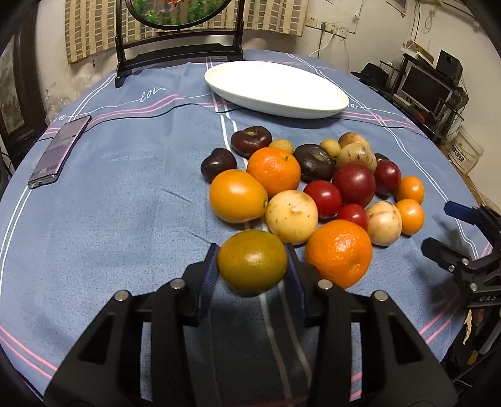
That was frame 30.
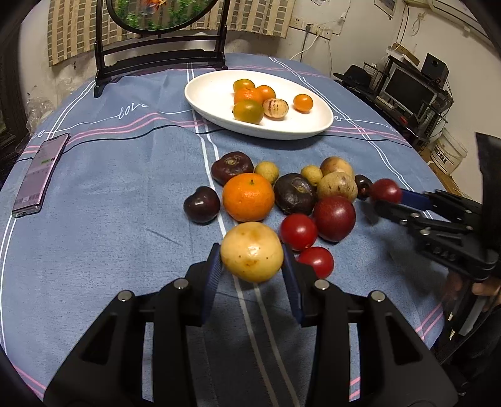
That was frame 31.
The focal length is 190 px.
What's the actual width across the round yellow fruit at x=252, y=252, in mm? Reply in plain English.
Somewhere near 33 mm.
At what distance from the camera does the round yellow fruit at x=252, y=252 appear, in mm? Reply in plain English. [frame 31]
It's about 95 mm away.
